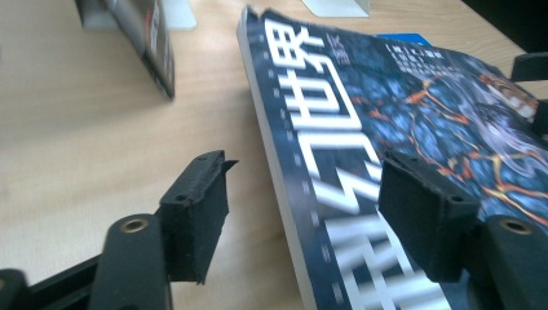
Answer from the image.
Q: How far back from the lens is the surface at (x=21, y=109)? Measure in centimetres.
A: 15.7 centimetres
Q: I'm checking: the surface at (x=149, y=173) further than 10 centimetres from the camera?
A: yes
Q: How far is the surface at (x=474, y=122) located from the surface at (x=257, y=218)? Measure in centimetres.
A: 15.8 centimetres
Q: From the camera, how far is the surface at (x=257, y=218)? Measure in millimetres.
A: 163 millimetres
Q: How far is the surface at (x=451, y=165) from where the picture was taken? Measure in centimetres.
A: 15.4 centimetres
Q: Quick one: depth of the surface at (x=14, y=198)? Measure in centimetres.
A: 13.2 centimetres
